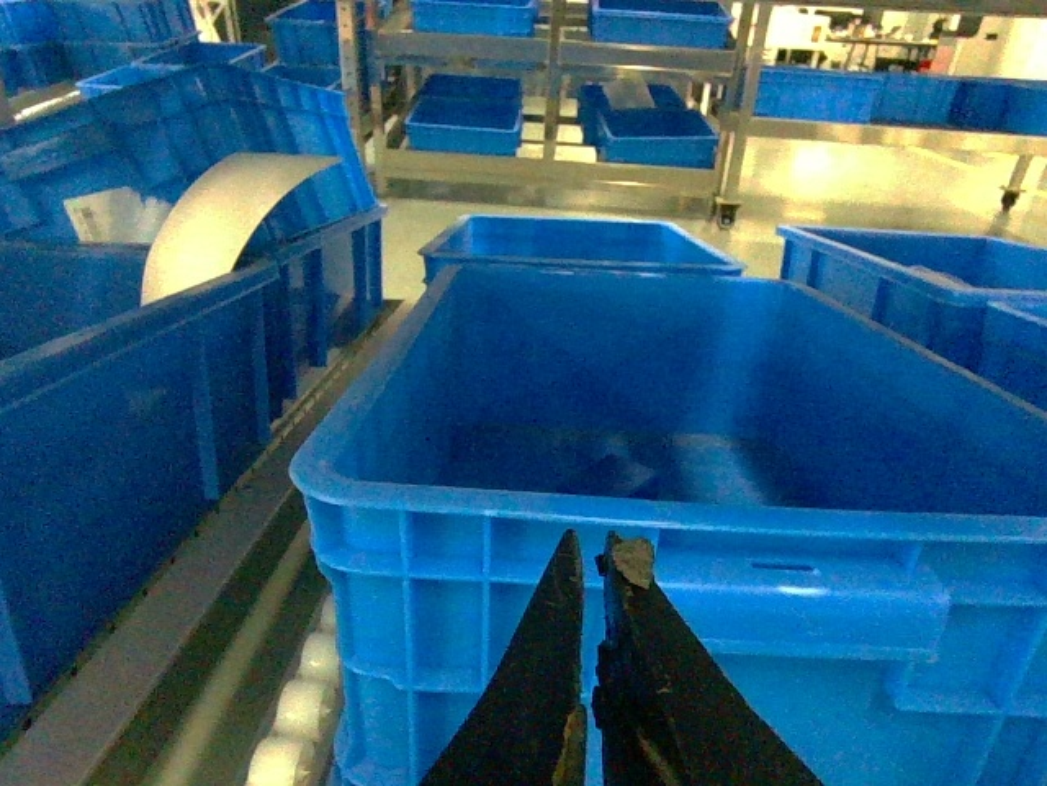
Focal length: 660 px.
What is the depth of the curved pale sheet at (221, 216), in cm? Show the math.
True size ~ 16.9 cm
Opposite edges: (141, 299), (283, 154)
Size in pixels = sqrt((283 - 141)**2 + (299 - 154)**2) = 203 px
Distance = focal length * true size / size in pixels = 660 * 16.9 / 203 = 54.9 cm
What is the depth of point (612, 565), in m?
0.090
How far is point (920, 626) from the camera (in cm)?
20.3
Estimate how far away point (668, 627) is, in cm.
7.9
